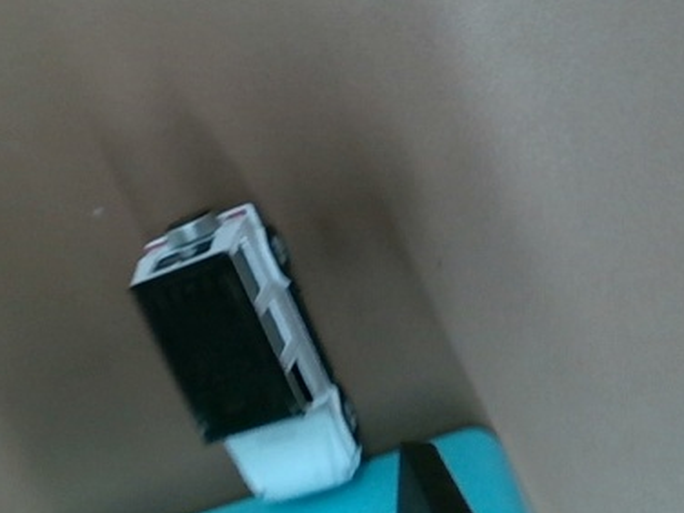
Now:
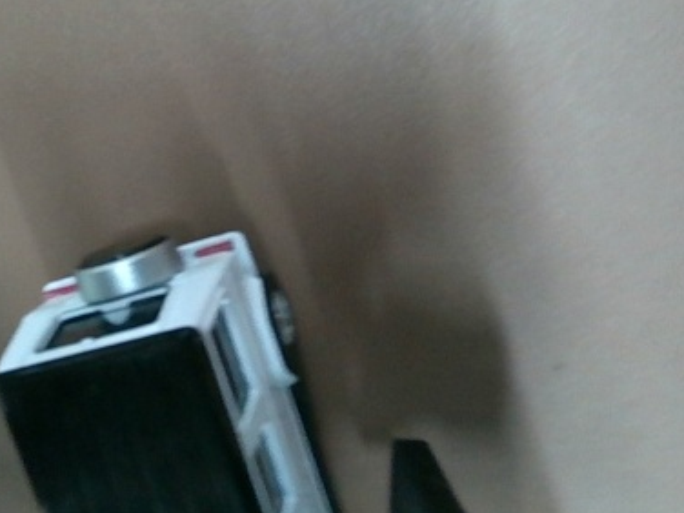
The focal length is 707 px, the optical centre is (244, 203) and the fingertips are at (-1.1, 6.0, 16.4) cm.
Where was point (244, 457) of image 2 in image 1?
[258, 315]
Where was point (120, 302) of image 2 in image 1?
[189, 246]
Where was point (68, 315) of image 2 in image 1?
[162, 256]
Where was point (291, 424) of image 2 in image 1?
[290, 306]
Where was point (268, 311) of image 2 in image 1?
[269, 246]
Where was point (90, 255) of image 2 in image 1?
[172, 223]
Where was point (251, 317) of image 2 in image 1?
[259, 249]
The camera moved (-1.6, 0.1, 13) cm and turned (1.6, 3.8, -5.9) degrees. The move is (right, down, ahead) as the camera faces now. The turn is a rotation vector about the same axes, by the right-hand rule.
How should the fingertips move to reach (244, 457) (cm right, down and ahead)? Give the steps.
Match in image 1: (258, 315)
Lens distortion: small
Corrected for the turn = (258, 315) rotated by (-1.6, -3.8, 5.9) degrees = (198, 334)
Shift in y = 334 - 457 = -123 px
Pixels from centre = 334 - 203 = 131 px
Depth = (focal length × move down - pixels from centre × move ahead) / shift = (707 × 0.1 - 131 × 13) / (-123) = (70.7 - 1703) / (-123) = -1632.3 / (-123) = 13.3 cm
Right of the camera = (x - centre x) × depth / focal length = (244 - 244) × 13.3 / 707 = 0.0 cm
Down from the camera = (y - centre y) × depth / focal length = (457 - 203) × 13.3 / 707 = 4.8 cm
Offset = (right, down, depth) - fingertips = (0.0, 4.8, 13.3) - (-1.1, 6.0, 16.4) = (1.1, -1.2, -3.1) cm
Would closing now pinch that exact spot? maybe
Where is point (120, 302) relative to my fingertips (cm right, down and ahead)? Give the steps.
Match in image 1: (189, 246)
Lens distortion: small
Corrected for the turn = (189, 246) rotated by (-1.6, -3.8, 5.9) degrees = (136, 258)
Shift in y = 258 - 302 = -44 px
Pixels from centre = 258 - 203 = 55 px
Depth = (focal length × move down - pixels from centre × move ahead) / shift = (707 × 0.1 - 55 × 13) / (-44) = (70.7 - 715) / (-44) = -644.3 / (-44) = 14.6 cm
Right of the camera = (x - centre x) × depth / focal length = (120 - 244) × 14.6 / 707 = -2.6 cm
Down from the camera = (y - centre y) × depth / focal length = (302 - 203) × 14.6 / 707 = 2.0 cm
Offset = (right, down, depth) - fingertips = (-2.6, 2.0, 14.6) - (-1.1, 6.0, 16.4) = (-1.5, -4.0, -1.8) cm
Would closing now pinch that exact spot? no
